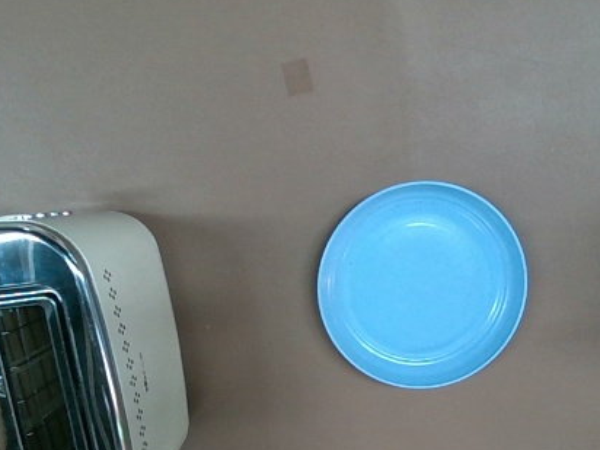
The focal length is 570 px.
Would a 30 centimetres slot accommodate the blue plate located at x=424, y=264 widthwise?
yes
